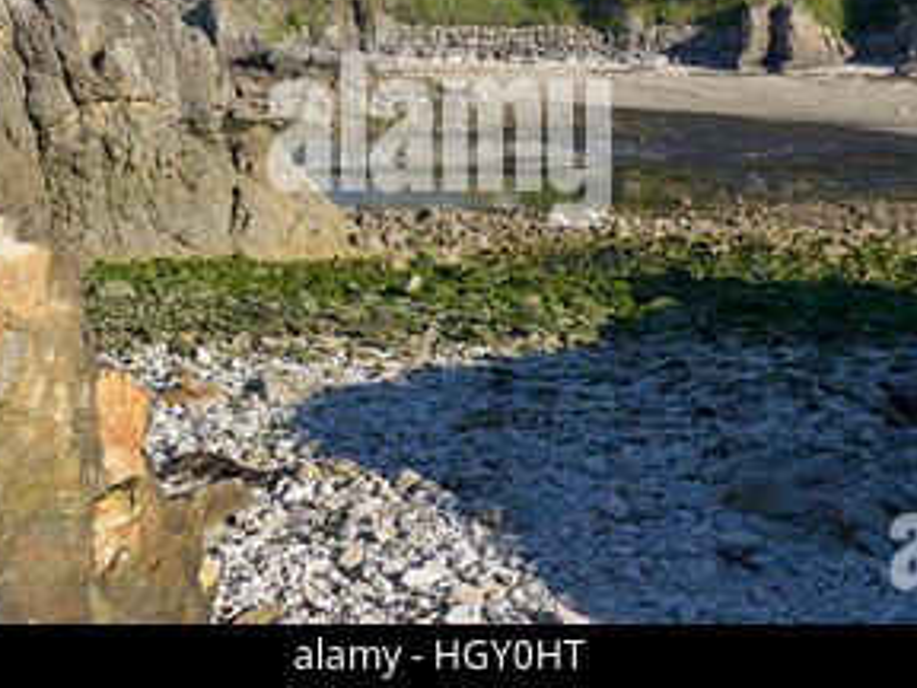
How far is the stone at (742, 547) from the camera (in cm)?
666.4
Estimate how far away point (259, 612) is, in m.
5.984
